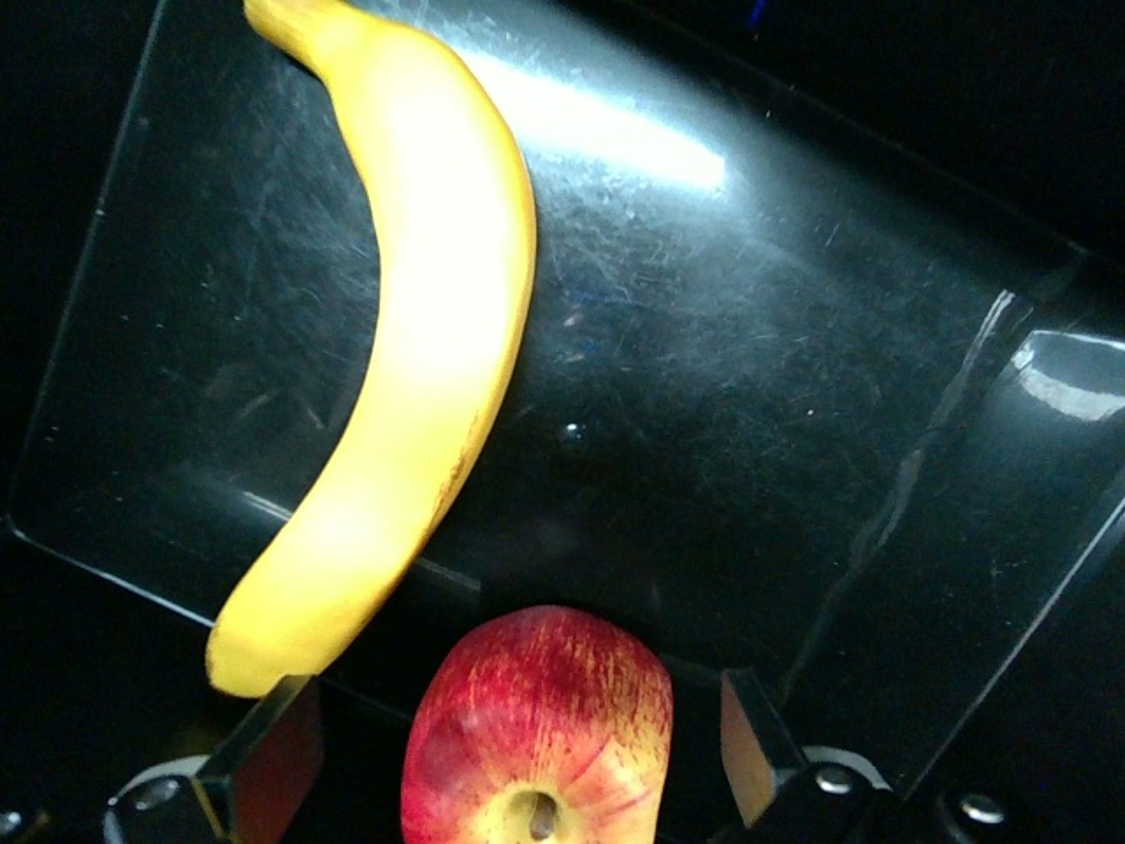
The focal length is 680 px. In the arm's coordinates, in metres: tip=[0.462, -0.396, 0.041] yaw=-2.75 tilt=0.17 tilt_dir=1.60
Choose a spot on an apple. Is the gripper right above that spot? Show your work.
Apple: at (540, 734)
Where the gripper would land: (525, 687)
Error right in the picture ≈ 0.005 m
Error up in the picture ≈ 0.000 m
Picture right, in the arm's axes = (cos(yaw), sin(yaw)) = (cos(-2.75), sin(-2.75)) = (-0.924, -0.382)
Picture up, in the arm's axes = (-sin(yaw), cos(yaw)) = (0.382, -0.924)
Move = error right * picture right + error up * picture up = 0.005 * (-0.924, -0.382) + 0.000 * (0.382, -0.924) = (-0.005, -0.002) m
Target = tip + move = (0.462, -0.396) + (-0.005, -0.002) = (0.457, -0.398) m
Length of the move = sqrt((-0.005)^2 + (-0.002)^2) = 0.005 m
Lined up (within 0.02 m)? 0.005 < 0.02, so yes
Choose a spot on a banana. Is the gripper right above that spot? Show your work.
Banana: at (431, 145)
Where the gripper would land: (525, 687)
Error right in the picture ≈ -0.018 m
Error up in the picture ≈ 0.125 m
Picture right, in the arm's axes = (cos(yaw), sin(yaw)) = (cos(-2.75), sin(-2.75)) = (-0.924, -0.382)
Picture up, in the arm's axes = (-sin(yaw), cos(yaw)) = (0.382, -0.924)
Move = error right * picture right + error up * picture up = -0.018 * (-0.924, -0.382) + 0.125 * (0.382, -0.924) = (0.064, -0.109) m
Target = tip + move = (0.462, -0.396) + (0.064, -0.109) = (0.526, -0.505) m
Length of the move = sqrt(0.064^2 + (-0.109)^2) = 0.126 m
Lined up (within 0.02 m)? 0.126 >= 0.02, so no
